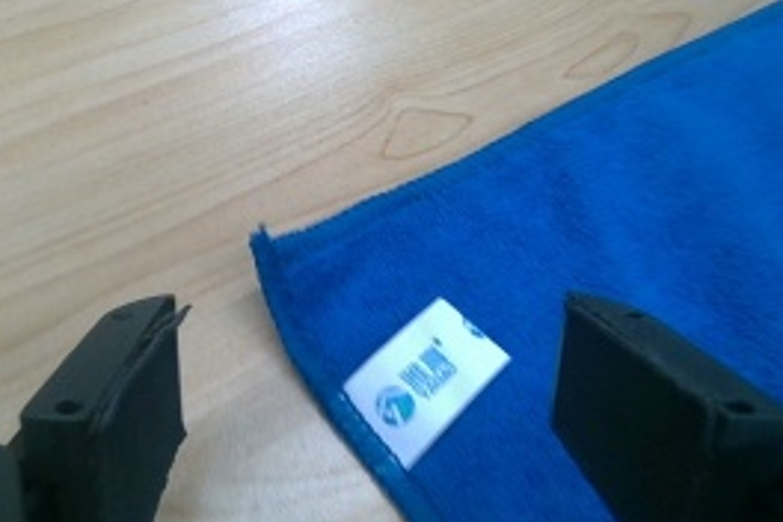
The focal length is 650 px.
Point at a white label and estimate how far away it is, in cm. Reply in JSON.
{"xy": [410, 390], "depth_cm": 13.9}
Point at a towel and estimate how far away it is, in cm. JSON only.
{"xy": [707, 197], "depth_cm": 17.2}
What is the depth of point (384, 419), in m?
0.135
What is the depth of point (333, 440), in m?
0.132
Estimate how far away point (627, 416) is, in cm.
8.4
